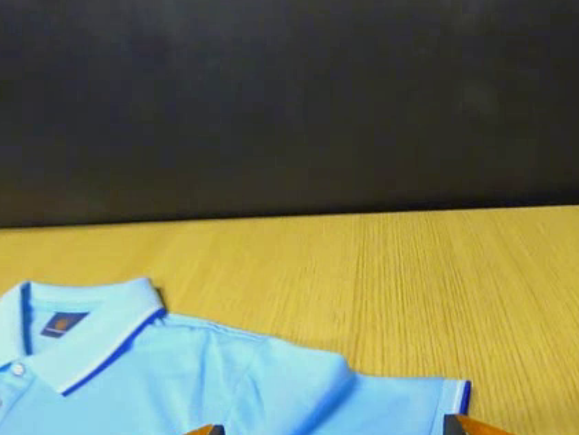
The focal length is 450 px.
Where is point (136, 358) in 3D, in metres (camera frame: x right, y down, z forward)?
(-0.105, 0.107, 0.273)

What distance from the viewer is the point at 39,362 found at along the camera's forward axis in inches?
10.36

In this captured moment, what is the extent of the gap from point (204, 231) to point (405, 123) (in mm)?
225

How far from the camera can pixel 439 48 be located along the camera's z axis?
335mm

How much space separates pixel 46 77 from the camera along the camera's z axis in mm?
373

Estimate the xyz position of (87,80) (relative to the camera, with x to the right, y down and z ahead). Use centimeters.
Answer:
(-19.6, -14.9, 37.5)

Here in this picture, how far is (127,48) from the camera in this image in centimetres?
35.7

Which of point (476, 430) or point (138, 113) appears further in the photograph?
point (138, 113)

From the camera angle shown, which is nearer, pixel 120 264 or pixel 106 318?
pixel 106 318

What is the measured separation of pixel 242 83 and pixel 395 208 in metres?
0.199

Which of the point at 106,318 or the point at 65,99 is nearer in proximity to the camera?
the point at 106,318

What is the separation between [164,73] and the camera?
36.9cm

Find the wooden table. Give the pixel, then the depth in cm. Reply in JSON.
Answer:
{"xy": [578, 321], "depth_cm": 24.9}

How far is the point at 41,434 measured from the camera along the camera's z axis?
202 mm

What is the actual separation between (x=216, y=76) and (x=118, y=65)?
0.315 ft

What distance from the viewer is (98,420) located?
0.217m

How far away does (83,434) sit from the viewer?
20.5cm

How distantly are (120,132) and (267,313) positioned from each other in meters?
0.247
